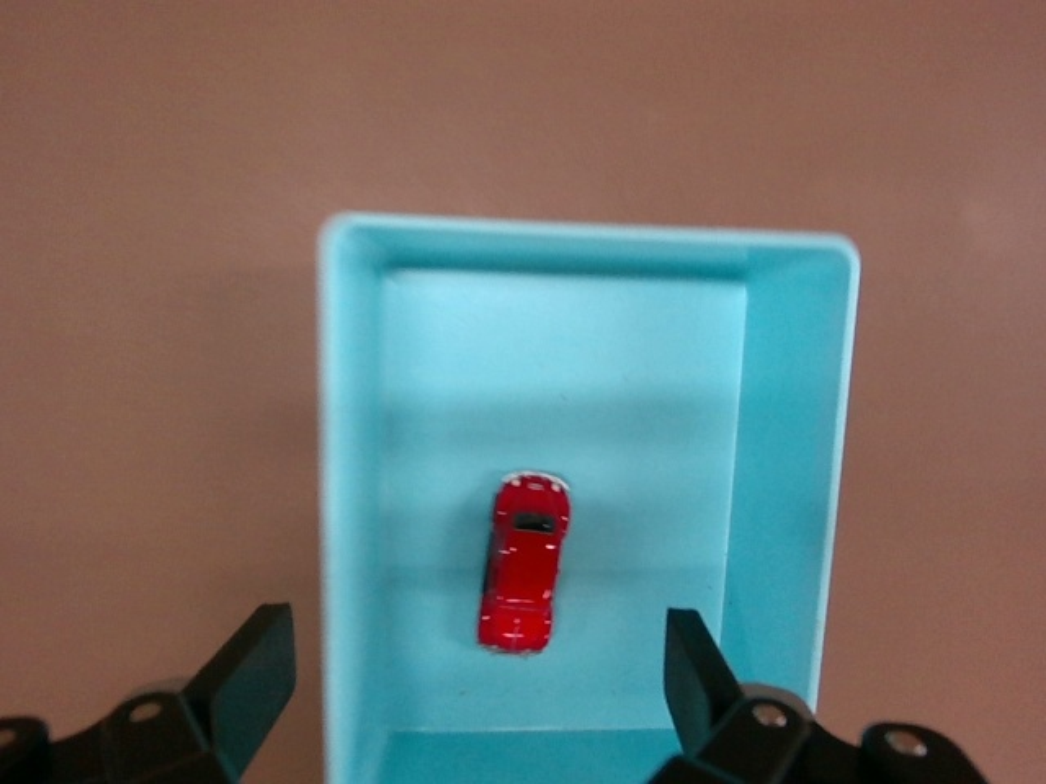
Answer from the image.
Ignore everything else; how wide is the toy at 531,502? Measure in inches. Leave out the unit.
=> 1.6
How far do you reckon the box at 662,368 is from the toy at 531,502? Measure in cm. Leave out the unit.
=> 11.4
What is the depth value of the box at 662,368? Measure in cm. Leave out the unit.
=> 38.9
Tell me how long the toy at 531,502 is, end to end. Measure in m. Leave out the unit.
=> 0.106
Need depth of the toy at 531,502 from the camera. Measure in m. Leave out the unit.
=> 0.370
